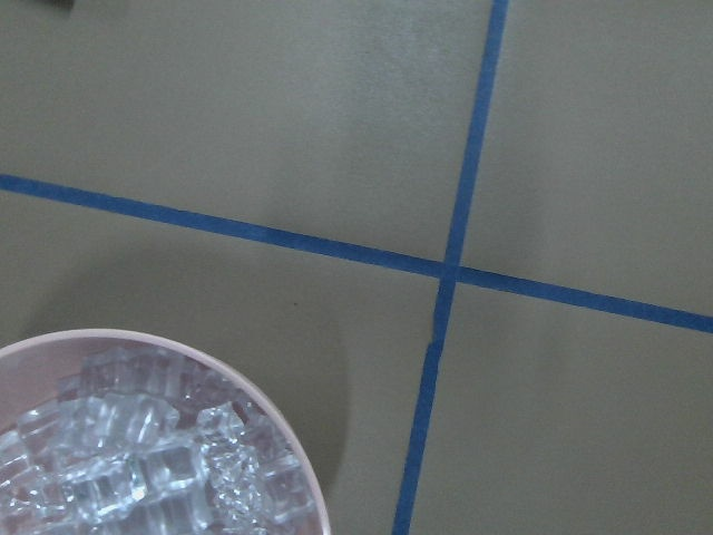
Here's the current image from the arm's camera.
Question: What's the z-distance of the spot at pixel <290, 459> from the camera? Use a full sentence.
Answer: In camera coordinates, the spot at pixel <290, 459> has a depth of 25.3cm.

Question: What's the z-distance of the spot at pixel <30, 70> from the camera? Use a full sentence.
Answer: The spot at pixel <30, 70> sits 32.2cm from the camera.

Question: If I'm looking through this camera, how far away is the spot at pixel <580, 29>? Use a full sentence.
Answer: The depth of the spot at pixel <580, 29> is 32.8cm.

